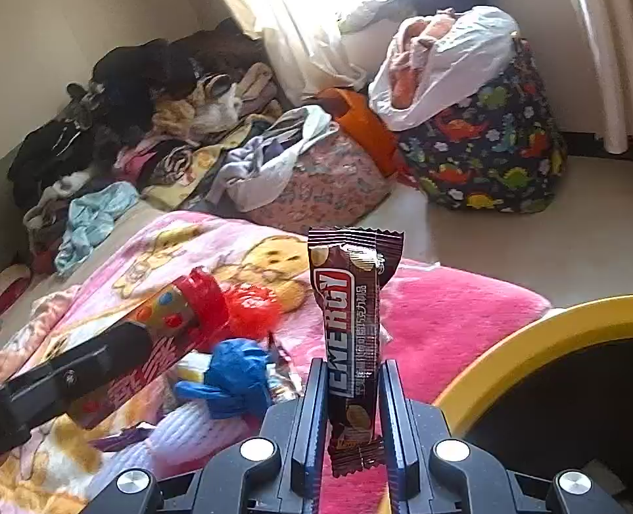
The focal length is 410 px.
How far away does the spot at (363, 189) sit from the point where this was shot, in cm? Around 153.5cm.
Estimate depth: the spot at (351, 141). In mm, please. Around 1552mm.
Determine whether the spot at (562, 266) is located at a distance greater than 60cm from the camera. Yes.
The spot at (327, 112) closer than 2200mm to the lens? Yes.
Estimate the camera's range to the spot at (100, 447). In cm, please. Around 28.1cm.
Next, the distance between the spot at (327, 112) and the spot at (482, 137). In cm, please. Around 75.3cm.
